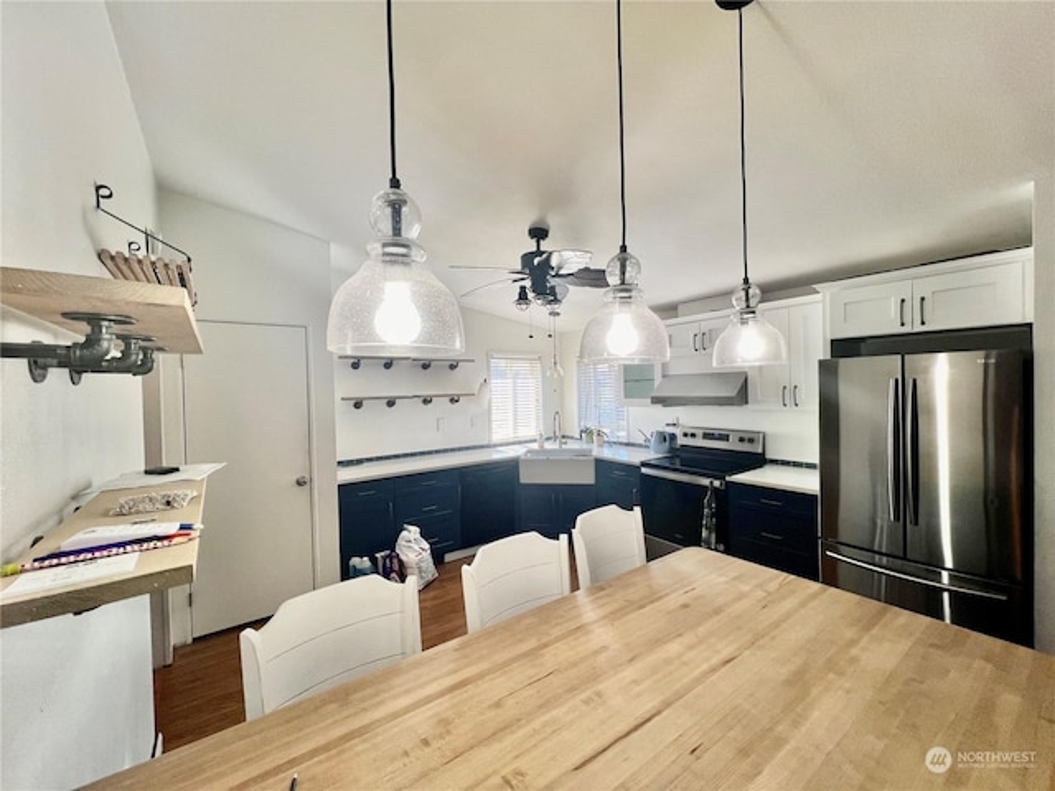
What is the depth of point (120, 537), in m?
0.727
